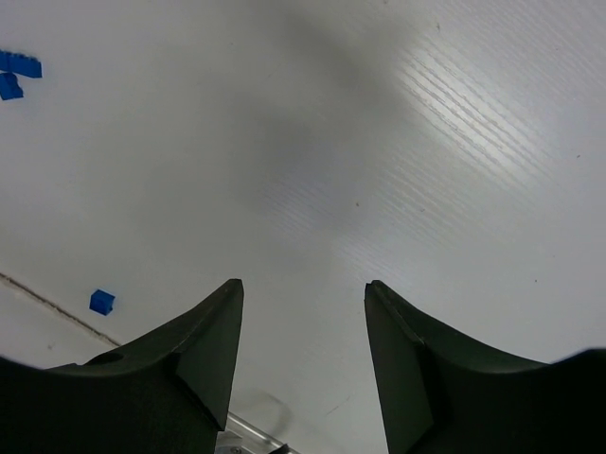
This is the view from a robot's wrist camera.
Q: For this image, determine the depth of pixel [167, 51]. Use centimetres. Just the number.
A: 22.0
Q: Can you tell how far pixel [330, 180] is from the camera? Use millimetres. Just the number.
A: 237
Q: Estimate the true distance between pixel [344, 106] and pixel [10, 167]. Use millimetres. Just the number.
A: 248
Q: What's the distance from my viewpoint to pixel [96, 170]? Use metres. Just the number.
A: 0.262
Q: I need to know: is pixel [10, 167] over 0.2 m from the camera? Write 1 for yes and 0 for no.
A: 1
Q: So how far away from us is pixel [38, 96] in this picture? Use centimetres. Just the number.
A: 24.5
